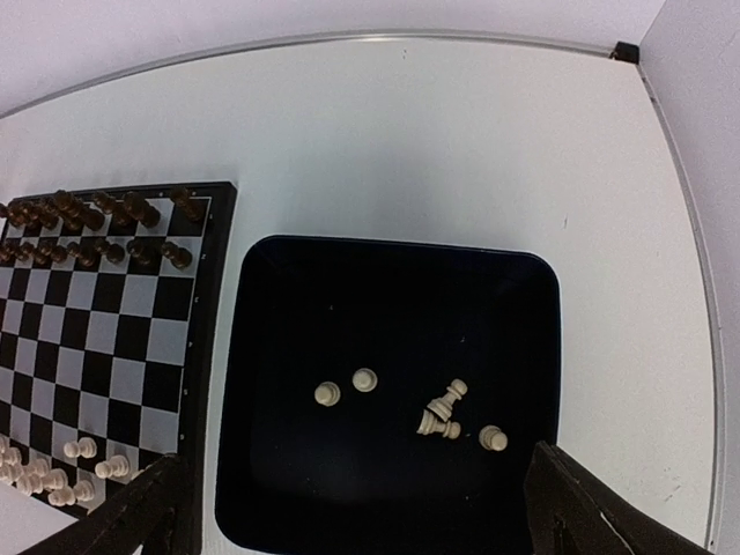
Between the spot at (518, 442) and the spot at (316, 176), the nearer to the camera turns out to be the spot at (518, 442).
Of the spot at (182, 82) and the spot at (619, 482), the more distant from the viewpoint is the spot at (182, 82).
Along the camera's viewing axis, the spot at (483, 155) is 297 millimetres out.
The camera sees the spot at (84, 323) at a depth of 265 millimetres.
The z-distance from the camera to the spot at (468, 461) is 235 millimetres.
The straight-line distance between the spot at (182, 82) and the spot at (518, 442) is 434 millimetres.
